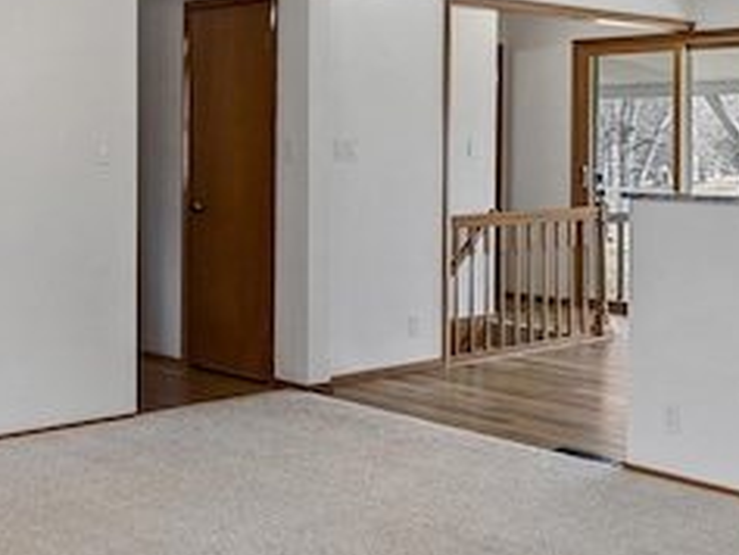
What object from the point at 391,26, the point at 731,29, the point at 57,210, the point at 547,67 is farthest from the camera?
the point at 547,67

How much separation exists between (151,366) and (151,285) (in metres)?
0.58

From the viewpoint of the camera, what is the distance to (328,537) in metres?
4.03

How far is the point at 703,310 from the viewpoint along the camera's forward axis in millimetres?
4638

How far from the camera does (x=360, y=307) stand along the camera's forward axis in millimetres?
6751

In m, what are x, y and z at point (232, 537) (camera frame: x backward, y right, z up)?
(-4.04, -0.44, -0.84)

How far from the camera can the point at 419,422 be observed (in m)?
5.72

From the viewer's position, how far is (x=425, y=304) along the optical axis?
23.4 ft

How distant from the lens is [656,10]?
26.8 ft

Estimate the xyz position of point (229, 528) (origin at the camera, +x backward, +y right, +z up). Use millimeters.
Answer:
(-4134, -462, -828)

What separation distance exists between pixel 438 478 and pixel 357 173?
2.36 meters

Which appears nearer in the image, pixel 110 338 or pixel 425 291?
pixel 110 338

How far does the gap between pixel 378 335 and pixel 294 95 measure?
4.80 ft

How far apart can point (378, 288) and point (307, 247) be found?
26.4 inches

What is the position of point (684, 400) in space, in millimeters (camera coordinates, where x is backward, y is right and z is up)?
(-4704, 1232, -477)

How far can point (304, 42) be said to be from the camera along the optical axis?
6.25 meters

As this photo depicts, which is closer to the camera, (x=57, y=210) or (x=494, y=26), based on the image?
(x=57, y=210)

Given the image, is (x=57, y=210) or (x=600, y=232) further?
(x=600, y=232)

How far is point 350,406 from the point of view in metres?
6.04

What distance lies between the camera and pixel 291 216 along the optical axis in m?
6.40

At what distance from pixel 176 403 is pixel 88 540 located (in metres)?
2.16

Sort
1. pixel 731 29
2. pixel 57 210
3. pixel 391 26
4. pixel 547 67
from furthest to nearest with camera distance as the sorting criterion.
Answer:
1. pixel 547 67
2. pixel 731 29
3. pixel 391 26
4. pixel 57 210

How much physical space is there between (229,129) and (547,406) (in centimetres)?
235
